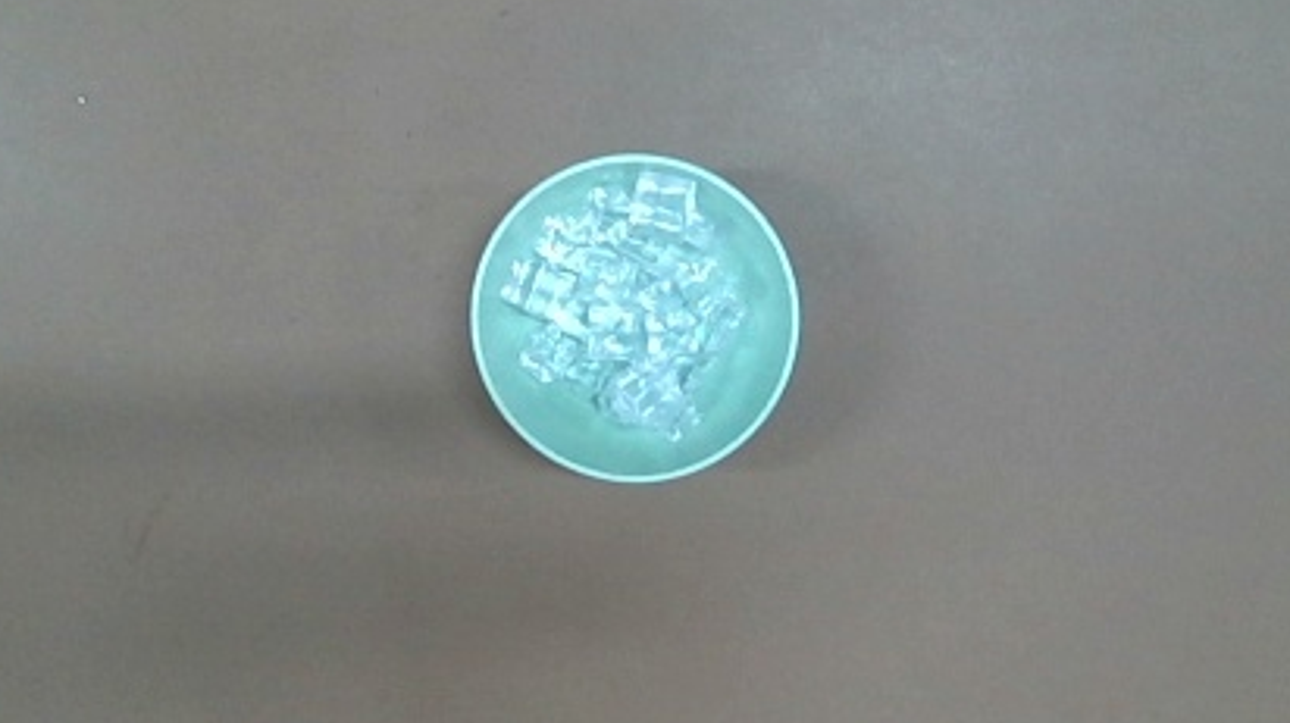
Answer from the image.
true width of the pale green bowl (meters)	0.13
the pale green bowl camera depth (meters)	0.53
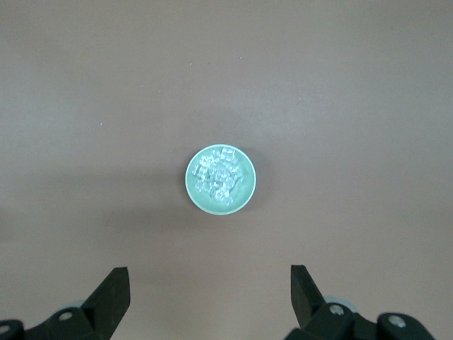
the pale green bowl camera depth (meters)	0.55
